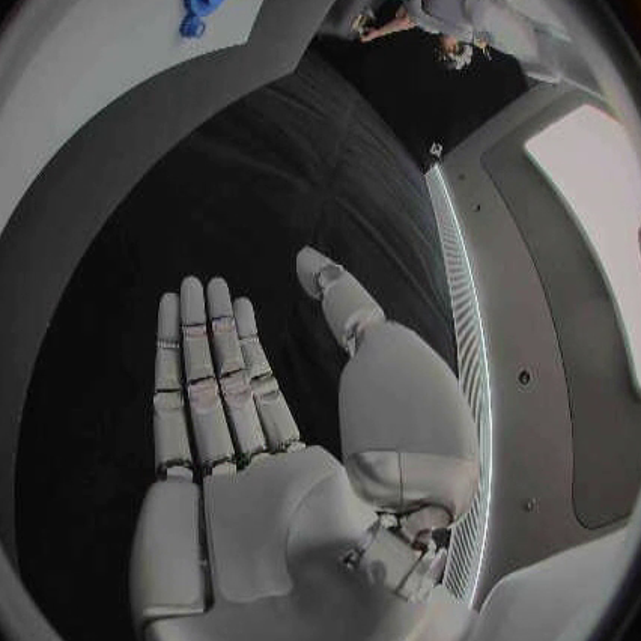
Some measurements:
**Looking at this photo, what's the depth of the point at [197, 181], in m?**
Estimated at 0.527 m.

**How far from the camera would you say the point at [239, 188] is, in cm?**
It's roughly 63.4 cm from the lens.

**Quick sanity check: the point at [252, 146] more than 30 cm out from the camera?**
yes

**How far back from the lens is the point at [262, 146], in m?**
Its depth is about 0.753 m.

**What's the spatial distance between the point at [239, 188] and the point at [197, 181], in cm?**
Just about 15.2 cm.

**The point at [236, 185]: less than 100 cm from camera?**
yes

